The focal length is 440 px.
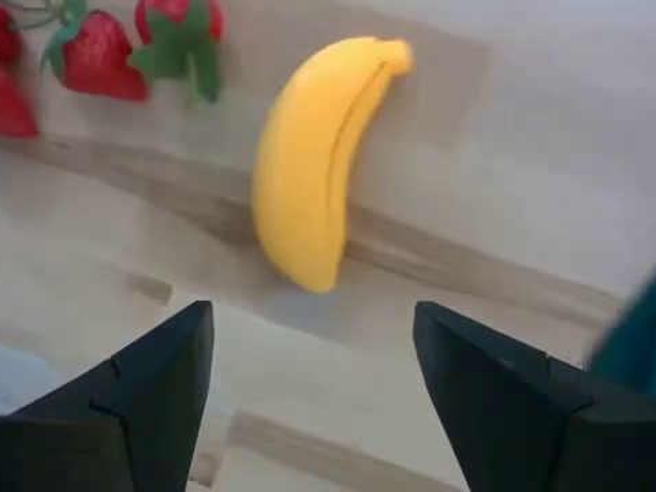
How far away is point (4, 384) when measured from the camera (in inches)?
7.85

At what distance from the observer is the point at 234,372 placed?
195 mm

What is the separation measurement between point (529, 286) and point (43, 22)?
23.1 centimetres

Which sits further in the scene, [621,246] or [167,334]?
[621,246]

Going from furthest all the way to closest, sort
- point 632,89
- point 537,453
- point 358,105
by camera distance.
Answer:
point 632,89 → point 358,105 → point 537,453

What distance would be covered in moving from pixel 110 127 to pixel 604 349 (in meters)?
0.223

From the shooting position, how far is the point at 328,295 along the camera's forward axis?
0.189 meters

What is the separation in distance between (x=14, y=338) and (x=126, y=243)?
2.95 inches

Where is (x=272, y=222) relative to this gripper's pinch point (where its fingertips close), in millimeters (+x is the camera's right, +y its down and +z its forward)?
(-19, -26, 47)

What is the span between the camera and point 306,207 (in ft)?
0.509

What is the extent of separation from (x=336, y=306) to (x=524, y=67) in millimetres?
118

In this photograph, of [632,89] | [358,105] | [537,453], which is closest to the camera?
[537,453]

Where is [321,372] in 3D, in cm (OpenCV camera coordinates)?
(-0.3, 5.5, 19.4)

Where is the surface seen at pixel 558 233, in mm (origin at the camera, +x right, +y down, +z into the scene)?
(89, -5, 183)

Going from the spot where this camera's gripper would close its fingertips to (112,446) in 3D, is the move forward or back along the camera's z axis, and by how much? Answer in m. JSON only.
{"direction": "back", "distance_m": 0.061}

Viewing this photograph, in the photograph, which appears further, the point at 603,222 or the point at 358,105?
the point at 603,222

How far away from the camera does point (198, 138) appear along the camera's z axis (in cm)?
18.2

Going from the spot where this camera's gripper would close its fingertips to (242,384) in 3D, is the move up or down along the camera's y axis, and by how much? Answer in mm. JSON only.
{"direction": "down", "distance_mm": 44}

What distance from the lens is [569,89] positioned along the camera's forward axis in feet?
0.578

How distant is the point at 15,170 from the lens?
0.186 m

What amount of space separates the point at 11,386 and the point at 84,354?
0.141 feet

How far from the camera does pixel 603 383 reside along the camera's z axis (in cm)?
7.3

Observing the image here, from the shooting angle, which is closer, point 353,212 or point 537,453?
point 537,453

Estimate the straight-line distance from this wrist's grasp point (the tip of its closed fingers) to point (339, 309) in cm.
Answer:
8.1

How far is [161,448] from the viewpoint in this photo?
65 millimetres

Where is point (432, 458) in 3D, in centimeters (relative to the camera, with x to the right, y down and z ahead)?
(4.4, 9.2, 19.7)
